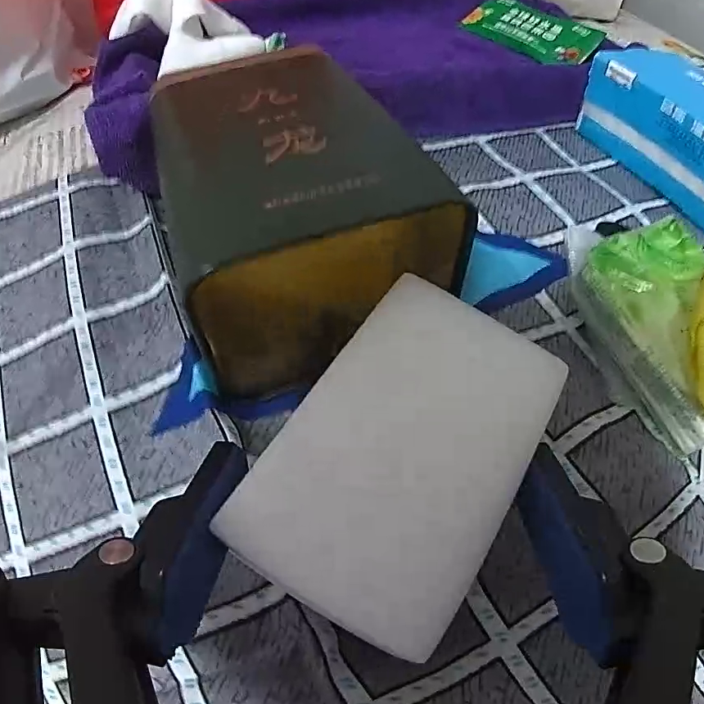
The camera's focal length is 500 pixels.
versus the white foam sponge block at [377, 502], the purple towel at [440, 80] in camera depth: farther
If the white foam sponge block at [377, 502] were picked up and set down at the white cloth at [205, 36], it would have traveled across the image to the left.
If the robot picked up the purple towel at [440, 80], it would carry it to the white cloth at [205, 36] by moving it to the left in the frame.
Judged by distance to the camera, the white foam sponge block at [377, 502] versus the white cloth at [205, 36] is closer.
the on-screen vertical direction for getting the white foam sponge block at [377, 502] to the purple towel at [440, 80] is up
